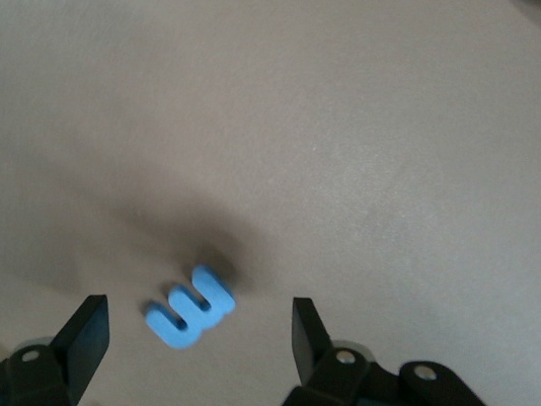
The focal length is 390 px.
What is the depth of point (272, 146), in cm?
17.0
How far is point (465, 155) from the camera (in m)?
0.18
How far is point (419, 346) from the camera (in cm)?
19.5
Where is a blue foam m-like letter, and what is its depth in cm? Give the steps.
Pixel: (199, 315)
Edge pixels: (158, 336), (222, 282)
Span in pixels = sqrt((222 - 158)**2 + (336 - 282)**2) = 84 px
True span ~ 3.8 cm
Depth = focal length * true span / span in pixels = 390 * 3.8 / 84 = 17.6 cm
